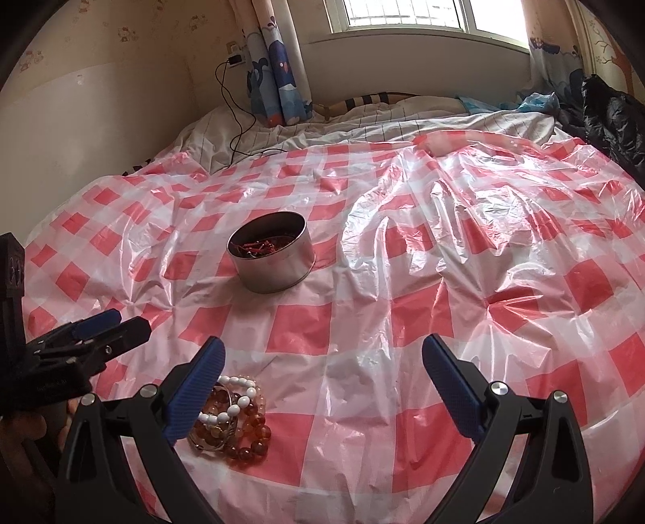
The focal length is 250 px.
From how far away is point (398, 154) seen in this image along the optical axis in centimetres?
49.9

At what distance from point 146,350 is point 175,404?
0.231 m

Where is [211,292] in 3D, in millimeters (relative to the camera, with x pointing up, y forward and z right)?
(-28, 290, -142)

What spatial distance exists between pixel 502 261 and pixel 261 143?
0.835 metres

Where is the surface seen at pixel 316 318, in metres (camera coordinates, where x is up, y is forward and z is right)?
(-0.044, 0.226, -0.007)

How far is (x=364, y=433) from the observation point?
0.436 feet

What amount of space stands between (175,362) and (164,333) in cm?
5.9

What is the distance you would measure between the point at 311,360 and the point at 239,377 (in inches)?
2.51

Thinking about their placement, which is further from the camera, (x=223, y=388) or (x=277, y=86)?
(x=277, y=86)

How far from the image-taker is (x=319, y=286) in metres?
0.256

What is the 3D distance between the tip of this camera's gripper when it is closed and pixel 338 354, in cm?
7.0

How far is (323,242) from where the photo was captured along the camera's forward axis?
0.316m

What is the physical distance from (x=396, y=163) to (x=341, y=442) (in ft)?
1.614

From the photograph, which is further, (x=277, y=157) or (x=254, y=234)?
(x=277, y=157)

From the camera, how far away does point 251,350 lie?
0.699ft

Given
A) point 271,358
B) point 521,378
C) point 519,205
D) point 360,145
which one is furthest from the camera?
point 360,145

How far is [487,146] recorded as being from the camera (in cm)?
45.4

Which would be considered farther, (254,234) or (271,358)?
(254,234)

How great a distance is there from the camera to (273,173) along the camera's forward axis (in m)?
0.566

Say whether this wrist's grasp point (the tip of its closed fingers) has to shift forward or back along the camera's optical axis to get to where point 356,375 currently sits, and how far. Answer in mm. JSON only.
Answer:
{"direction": "forward", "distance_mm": 42}

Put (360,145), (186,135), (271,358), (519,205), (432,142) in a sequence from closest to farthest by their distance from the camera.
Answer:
1. (271,358)
2. (519,205)
3. (432,142)
4. (360,145)
5. (186,135)

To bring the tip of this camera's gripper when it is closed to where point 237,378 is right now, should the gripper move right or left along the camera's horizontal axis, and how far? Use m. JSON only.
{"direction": "left", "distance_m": 0.073}

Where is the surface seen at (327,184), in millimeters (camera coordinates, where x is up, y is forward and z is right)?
(170, 465, 8)

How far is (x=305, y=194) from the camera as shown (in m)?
0.448

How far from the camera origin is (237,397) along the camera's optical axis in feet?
0.538

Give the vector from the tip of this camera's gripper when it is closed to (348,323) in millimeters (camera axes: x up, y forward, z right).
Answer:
(-9, 82, 21)
